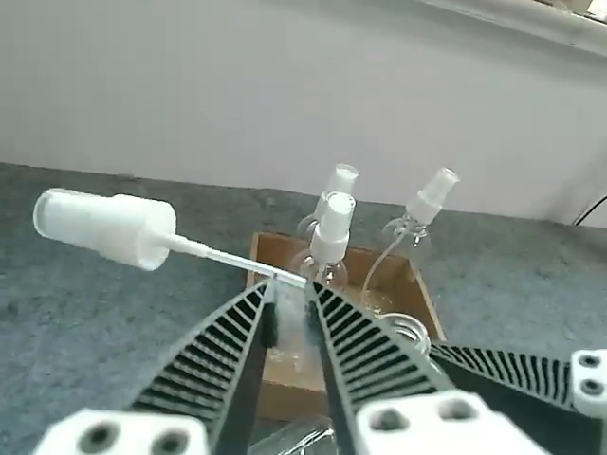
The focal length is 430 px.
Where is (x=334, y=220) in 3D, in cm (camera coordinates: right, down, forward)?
(1.8, -0.4, 24.9)

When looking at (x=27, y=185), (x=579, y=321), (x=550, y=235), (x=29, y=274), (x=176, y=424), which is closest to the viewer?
(x=176, y=424)

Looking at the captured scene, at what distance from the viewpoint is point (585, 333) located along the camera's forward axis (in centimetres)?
43.6

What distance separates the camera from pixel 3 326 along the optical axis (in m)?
0.290

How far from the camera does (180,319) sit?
330 mm

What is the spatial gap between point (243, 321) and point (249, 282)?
206mm

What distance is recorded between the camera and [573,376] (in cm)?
11.4

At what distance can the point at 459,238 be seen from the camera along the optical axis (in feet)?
1.751

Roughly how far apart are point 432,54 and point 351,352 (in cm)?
42.8

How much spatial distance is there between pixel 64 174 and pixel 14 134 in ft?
0.190

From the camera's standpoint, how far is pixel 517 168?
1.860ft

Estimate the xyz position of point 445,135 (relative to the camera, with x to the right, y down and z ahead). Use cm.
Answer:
(17.1, -11.1, 51.5)

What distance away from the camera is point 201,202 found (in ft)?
1.523

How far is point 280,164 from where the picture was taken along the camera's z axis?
1.636ft

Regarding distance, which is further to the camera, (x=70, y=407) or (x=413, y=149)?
(x=413, y=149)

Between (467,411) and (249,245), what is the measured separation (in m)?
0.355

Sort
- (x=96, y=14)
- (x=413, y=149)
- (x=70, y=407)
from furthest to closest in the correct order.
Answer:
(x=413, y=149) > (x=96, y=14) > (x=70, y=407)

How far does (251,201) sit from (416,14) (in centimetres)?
25.5

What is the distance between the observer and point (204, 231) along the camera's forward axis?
425 millimetres

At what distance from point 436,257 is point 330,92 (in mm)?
218

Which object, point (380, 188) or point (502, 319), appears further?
point (380, 188)

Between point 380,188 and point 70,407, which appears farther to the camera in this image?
point 380,188

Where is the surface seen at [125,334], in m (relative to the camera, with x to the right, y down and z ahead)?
(-0.127, 0.076, 0.308)
